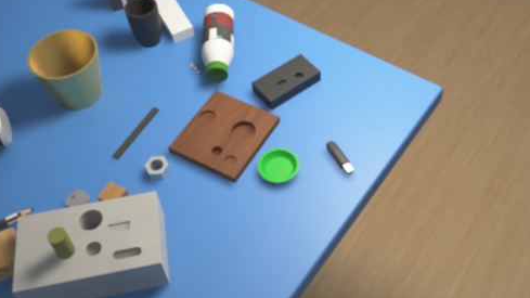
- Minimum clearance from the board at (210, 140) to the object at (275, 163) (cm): 1.1
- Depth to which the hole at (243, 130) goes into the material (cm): 0.9
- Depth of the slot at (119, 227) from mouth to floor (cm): 0.3
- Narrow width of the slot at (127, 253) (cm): 1.1
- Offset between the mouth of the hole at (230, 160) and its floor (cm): 0.4
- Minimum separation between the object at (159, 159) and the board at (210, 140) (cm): 1.5
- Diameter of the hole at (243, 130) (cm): 3.2
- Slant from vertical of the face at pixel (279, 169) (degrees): 90
